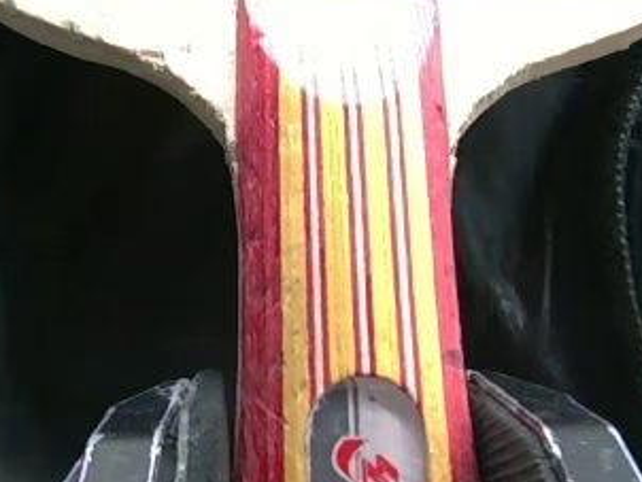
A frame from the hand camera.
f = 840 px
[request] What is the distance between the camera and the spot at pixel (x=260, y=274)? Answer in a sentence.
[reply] The z-distance from the camera to the spot at pixel (x=260, y=274) is 8.9 centimetres.
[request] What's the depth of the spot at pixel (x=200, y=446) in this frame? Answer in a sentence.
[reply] From the lens, the spot at pixel (x=200, y=446) is about 8.1 centimetres away.
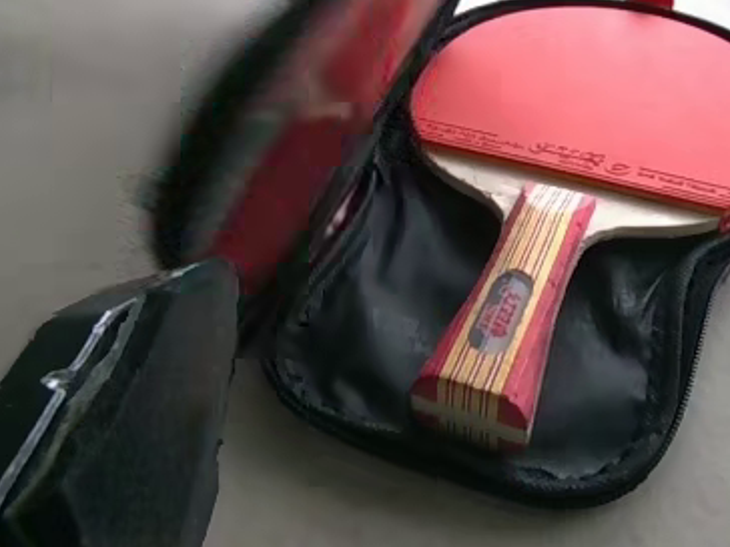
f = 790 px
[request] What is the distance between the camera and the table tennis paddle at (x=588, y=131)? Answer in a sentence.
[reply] The z-distance from the camera to the table tennis paddle at (x=588, y=131) is 26.8 centimetres.
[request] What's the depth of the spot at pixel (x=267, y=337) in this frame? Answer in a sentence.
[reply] From the lens, the spot at pixel (x=267, y=337) is about 21.4 centimetres away.
